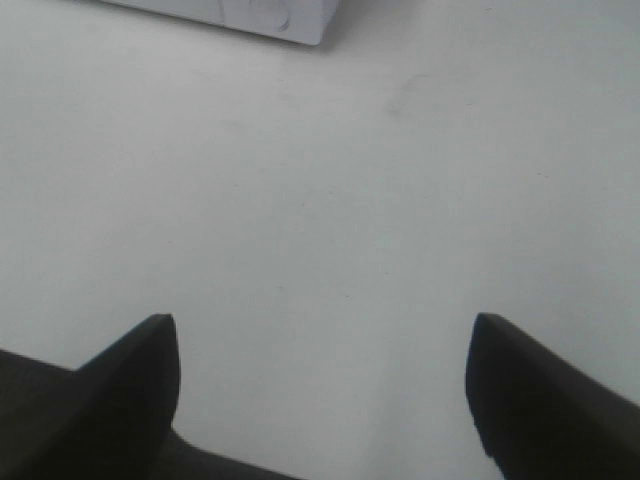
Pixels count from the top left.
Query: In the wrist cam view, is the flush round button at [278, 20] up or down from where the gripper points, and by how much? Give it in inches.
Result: 3.1 in up
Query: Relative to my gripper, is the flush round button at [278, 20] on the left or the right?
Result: left
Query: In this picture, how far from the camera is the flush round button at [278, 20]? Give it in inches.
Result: around 17.5 in
